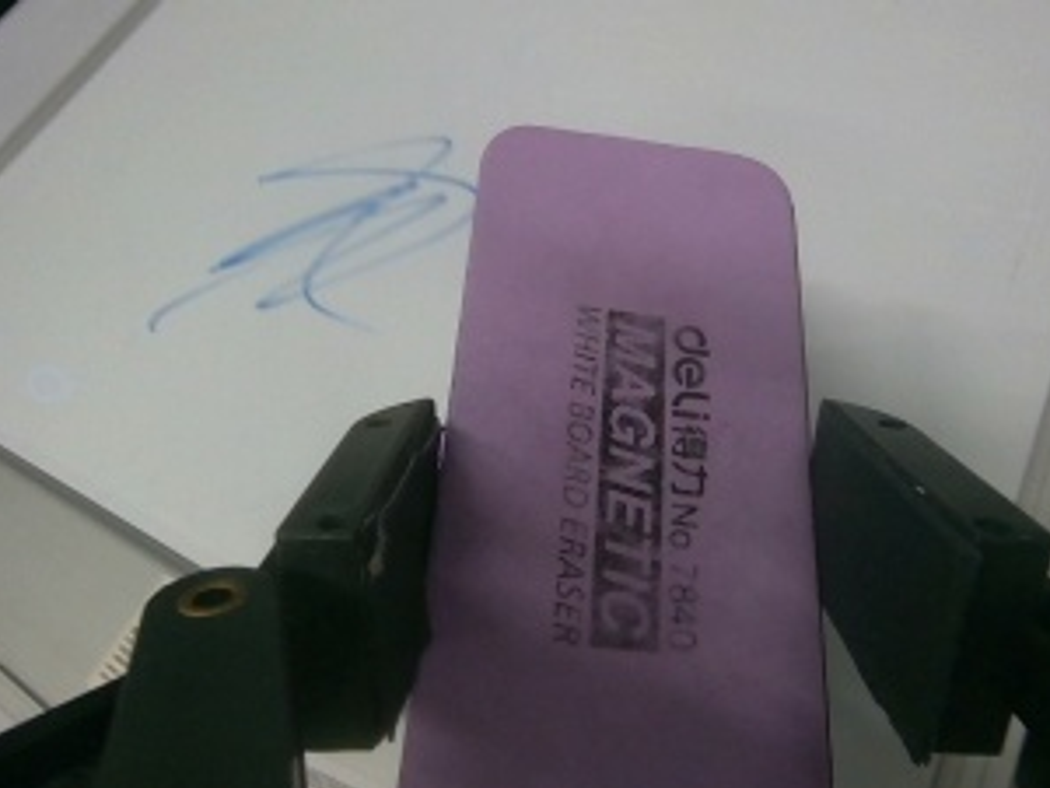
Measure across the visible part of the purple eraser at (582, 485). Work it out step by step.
True span ≈ 4.4 cm
Endpoints: (442, 485), (806, 485)
Apparent span = 806 − 442 = 364 px
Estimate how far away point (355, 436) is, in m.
0.090
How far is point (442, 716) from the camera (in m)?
0.081
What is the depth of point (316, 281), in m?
0.241
